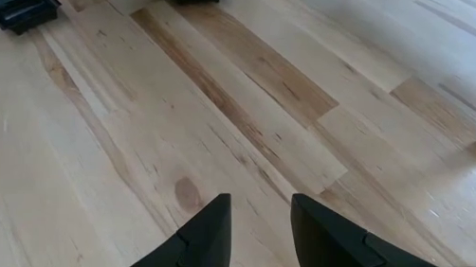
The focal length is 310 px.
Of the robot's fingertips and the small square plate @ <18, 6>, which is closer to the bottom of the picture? the robot's fingertips
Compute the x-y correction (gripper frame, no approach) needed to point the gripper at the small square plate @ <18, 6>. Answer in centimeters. 24.1 cm left; 8.8 cm up
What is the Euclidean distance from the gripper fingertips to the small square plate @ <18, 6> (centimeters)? 36.4 cm
